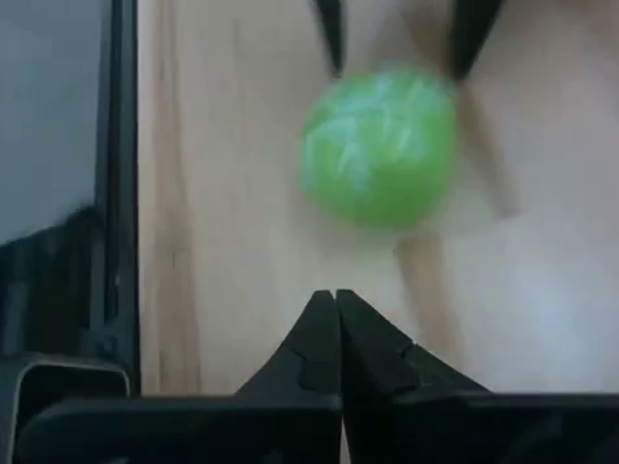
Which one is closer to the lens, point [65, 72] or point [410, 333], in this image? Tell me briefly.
Point [410, 333] is nearer.
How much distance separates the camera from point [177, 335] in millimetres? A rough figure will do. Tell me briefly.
Estimated at 146 millimeters.
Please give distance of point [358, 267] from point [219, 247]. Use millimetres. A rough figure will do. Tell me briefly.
Roughly 52 millimeters.
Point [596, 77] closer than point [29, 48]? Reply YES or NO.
YES
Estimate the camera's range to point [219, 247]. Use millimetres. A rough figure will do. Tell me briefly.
About 155 millimeters from the camera.
